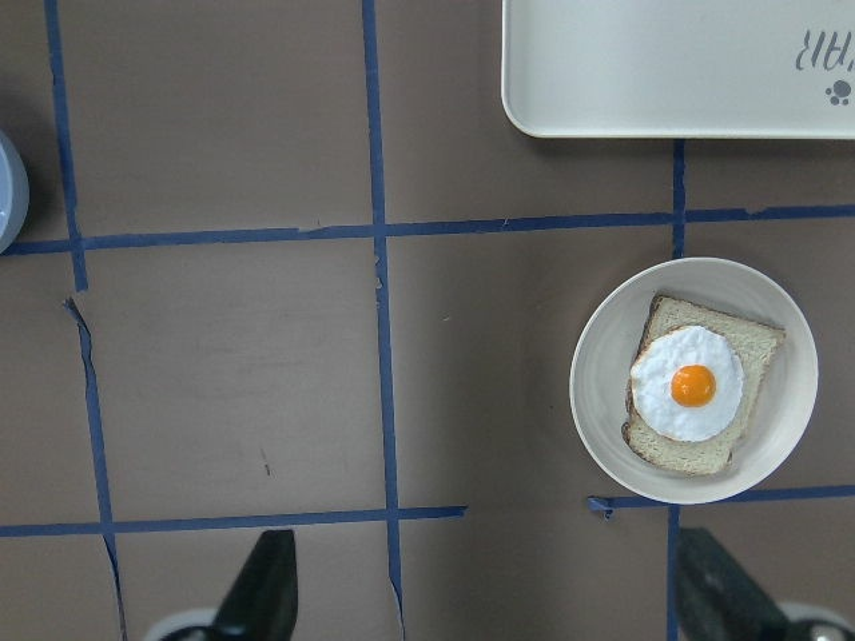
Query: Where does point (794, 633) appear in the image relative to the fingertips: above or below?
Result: Below
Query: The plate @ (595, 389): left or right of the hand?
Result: Right
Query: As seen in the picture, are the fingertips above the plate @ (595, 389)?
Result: No
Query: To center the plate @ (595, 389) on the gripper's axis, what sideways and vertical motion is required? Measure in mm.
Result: 122 millimeters right, then 34 millimeters down
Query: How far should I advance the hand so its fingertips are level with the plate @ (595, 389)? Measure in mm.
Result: 345 millimeters
